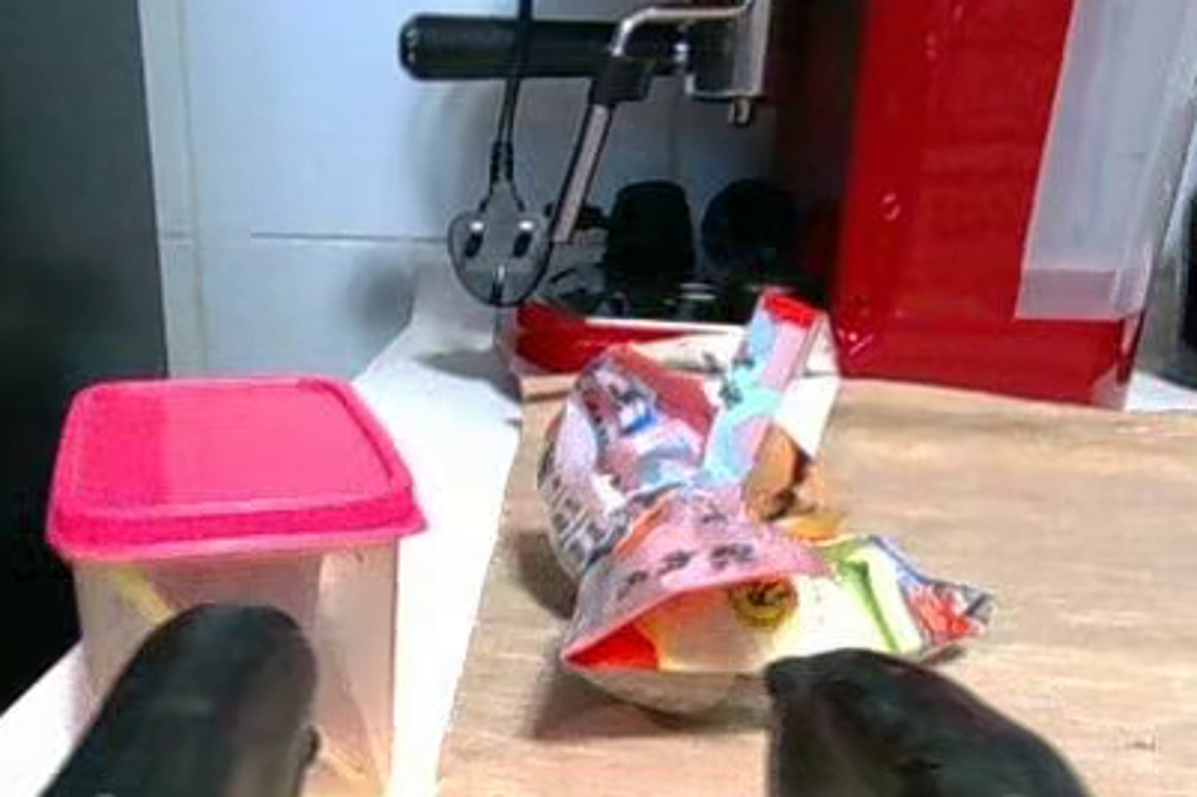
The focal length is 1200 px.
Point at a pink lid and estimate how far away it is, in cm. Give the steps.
Pixel: (273, 440)
Edge pixels: (54, 474), (394, 456)
Apparent size = sqrt((394 - 54)**2 + (474 - 456)**2) = 340 px
Real size ~ 6.1 cm
Distance from the camera = focal length * real size / apparent size = 1200 * 6.1 / 340 = 21.5 cm
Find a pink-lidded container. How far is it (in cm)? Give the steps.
Pixel: (198, 491)
Edge pixels: (53, 543), (396, 591)
Apparent size = sqrt((396 - 53)**2 + (591 - 543)**2) = 346 px
Real size ~ 5.8 cm
Distance from the camera = focal length * real size / apparent size = 1200 * 5.8 / 346 = 20.1 cm
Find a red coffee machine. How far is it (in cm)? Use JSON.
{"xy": [968, 46], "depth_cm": 42.7}
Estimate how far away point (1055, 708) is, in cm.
26.3
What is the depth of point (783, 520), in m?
0.30
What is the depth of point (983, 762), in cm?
7.4
